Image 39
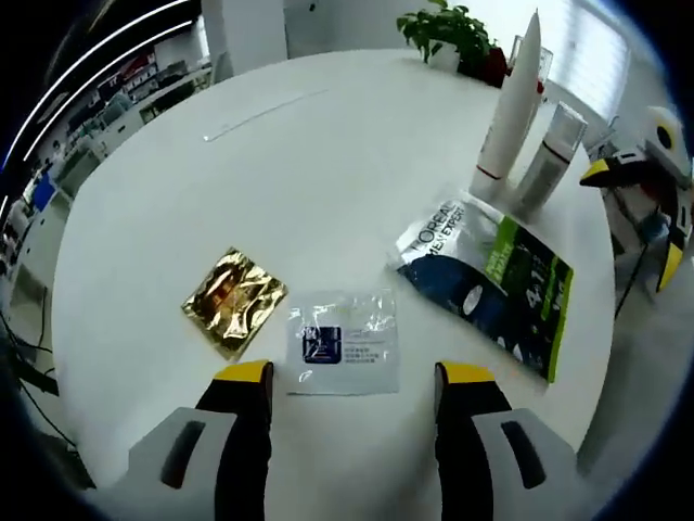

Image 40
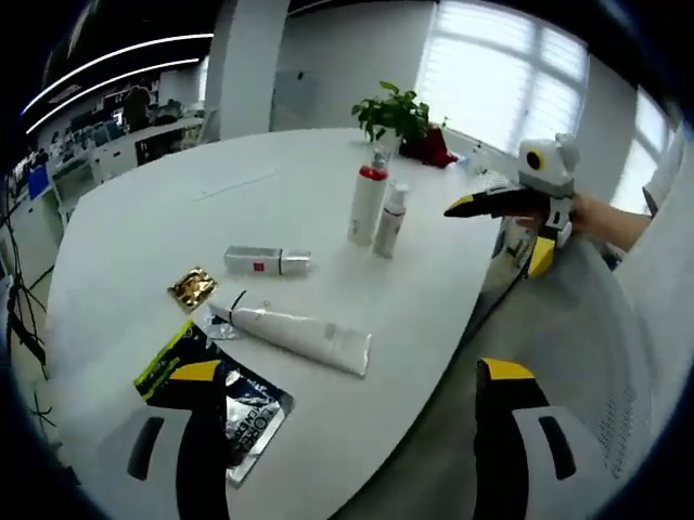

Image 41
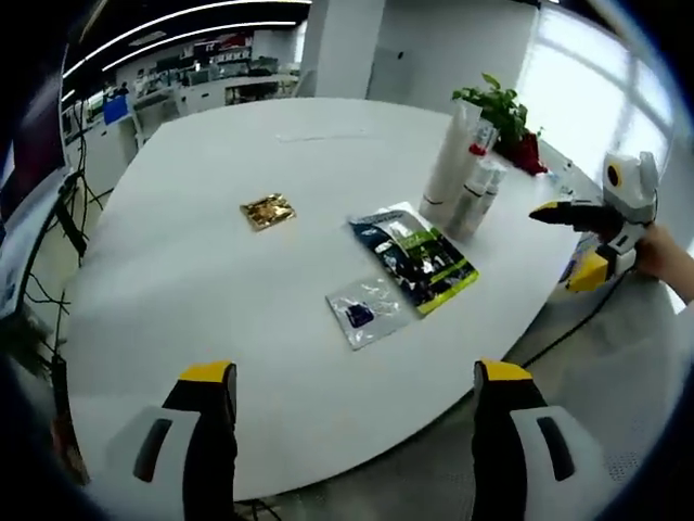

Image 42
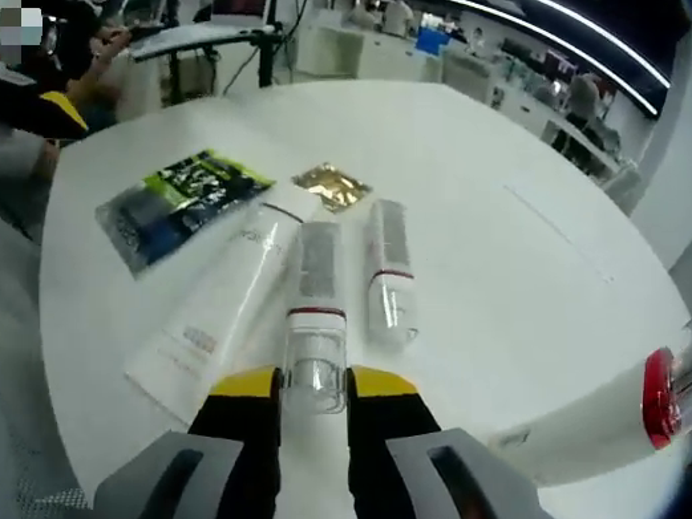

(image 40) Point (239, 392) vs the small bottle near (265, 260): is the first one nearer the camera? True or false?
True
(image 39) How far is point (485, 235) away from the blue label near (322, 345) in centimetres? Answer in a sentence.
The blue label near (322, 345) lies at a distance from point (485, 235) of about 14.9 centimeters.
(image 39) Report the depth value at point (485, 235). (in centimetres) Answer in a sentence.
The estimated depth of point (485, 235) from the camera is 16.5 centimeters.
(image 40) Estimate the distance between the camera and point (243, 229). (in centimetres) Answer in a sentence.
The scene depth at point (243, 229) is 38.1 centimeters.
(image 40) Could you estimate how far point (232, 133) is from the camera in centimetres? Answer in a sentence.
The distance between the camera and point (232, 133) comes out to 227.3 centimeters.
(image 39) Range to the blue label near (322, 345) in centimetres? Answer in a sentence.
The scene depth at the blue label near (322, 345) is 12.8 centimeters.
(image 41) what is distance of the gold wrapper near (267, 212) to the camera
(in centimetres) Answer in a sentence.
Looking through the camera, the gold wrapper near (267, 212) is about 29.6 centimeters away.
